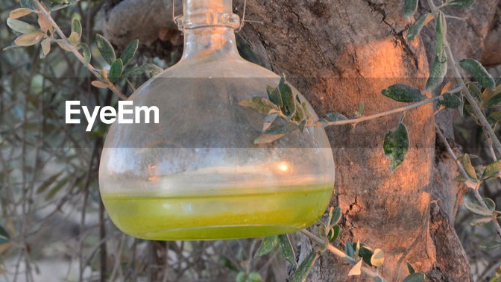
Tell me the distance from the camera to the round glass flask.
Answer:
101.8 centimetres
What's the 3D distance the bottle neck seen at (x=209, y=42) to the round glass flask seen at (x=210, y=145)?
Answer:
12.0 centimetres
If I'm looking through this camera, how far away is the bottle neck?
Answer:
111.0 centimetres
